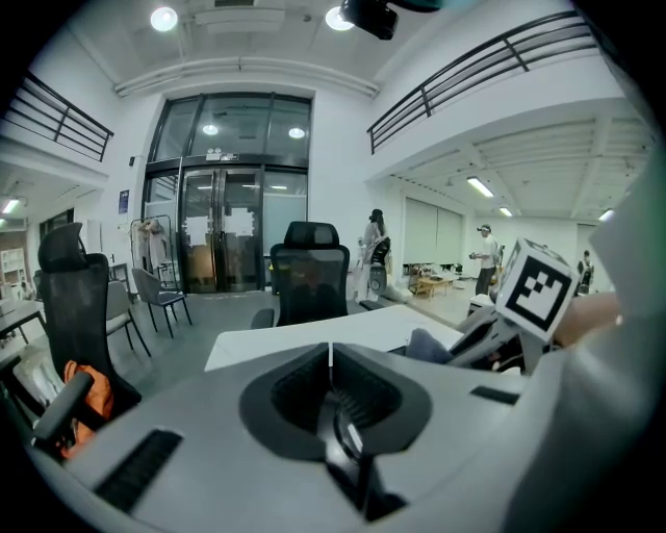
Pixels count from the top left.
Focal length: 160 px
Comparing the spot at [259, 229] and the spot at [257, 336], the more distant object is the spot at [259, 229].
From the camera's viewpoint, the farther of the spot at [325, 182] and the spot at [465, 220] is the spot at [465, 220].
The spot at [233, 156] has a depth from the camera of two hundred thirty-five centimetres.
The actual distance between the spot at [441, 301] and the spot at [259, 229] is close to four hundred nineteen centimetres.
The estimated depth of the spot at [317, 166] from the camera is two hundred seventy-seven centimetres.
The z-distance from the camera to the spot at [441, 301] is three hundred thirteen centimetres.
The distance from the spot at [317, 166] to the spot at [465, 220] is five hundred fifty-one centimetres.
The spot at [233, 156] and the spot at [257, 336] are three hundred forty-three centimetres apart.
